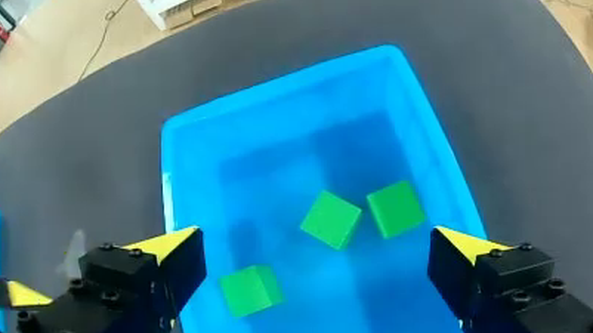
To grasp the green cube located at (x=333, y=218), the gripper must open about 1.2 in.
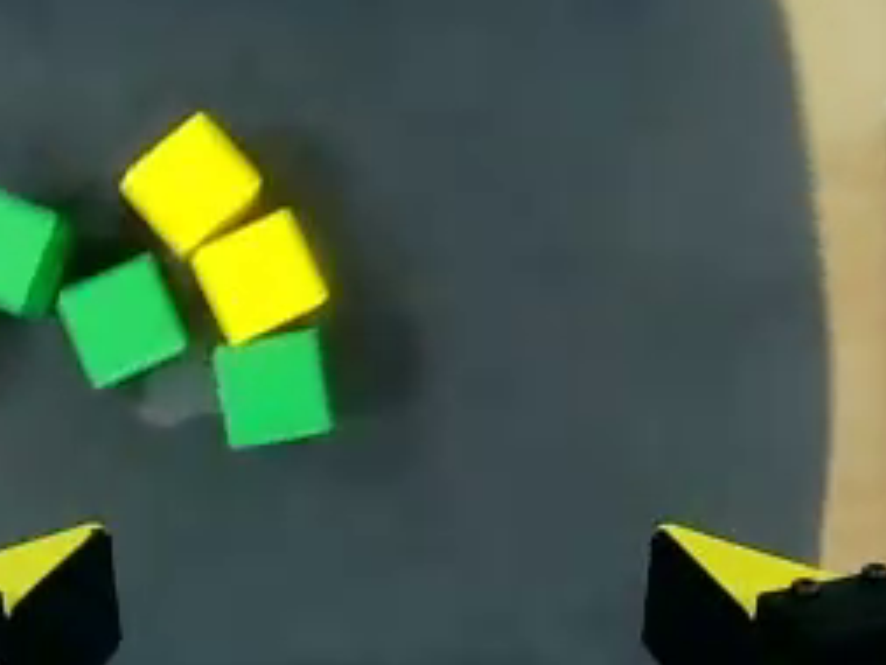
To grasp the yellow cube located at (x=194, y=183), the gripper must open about 1.3 in.
